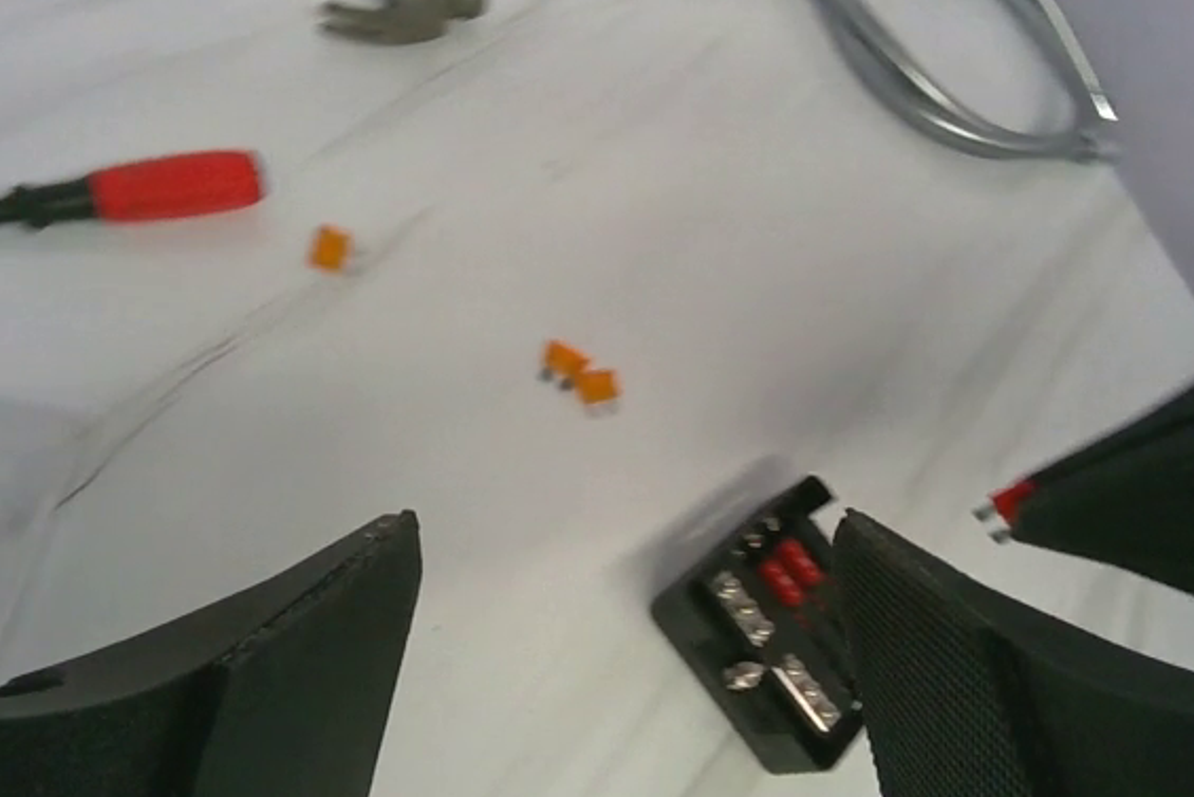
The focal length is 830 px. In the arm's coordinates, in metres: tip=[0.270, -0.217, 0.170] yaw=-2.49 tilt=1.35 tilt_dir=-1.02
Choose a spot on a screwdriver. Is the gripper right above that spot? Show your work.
Screwdriver: pixel (176, 187)
Where the gripper would land: (408, 665)
Gap right in the picture ≈ -0.107 m
Gap up in the picture ≈ 0.160 m
Picture right, in the arm's axes = (cos(yaw), sin(yaw)) = (cos(-2.49), sin(-2.49)) = (-0.795, -0.606)
Picture up, in the arm's axes = (-sin(yaw), cos(yaw)) = (0.606, -0.795)
Move = gap right × picture right + gap up × picture up = -0.107 × (-0.795, -0.606) + 0.160 × (0.606, -0.795) = (0.182, -0.062) m
New position = tip + move = (0.270, -0.217) + (0.182, -0.062) = (0.452, -0.279) m
Length of the move = √(0.182² + (-0.062)²) = 0.192 m
Lined up (within 0.02 m)? 0.192 ≥ 0.02, so no
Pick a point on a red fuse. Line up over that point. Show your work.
Red fuse: pixel (791, 552)
Where the gripper would land: (408, 665)
Gap right in the picture ≈ 0.140 m
Gap up in the picture ≈ 0.049 m
Picture right, in the arm's axes = (cos(yaw), sin(yaw)) = (cos(-2.49), sin(-2.49)) = (-0.795, -0.606)
Picture up, in the arm's axes = (-sin(yaw), cos(yaw)) = (0.606, -0.795)
Move = gap right × picture right + gap up × picture up = 0.140 × (-0.795, -0.606) + 0.049 × (0.606, -0.795) = (-0.082, -0.124) m
New position = tip + move = (0.270, -0.217) + (-0.082, -0.124) = (0.188, -0.341) m
Length of the move = √((-0.082)² + (-0.124)²) = 0.149 m
Lined up before moving (within 0.02 m)? 0.149 ≥ 0.02, so no
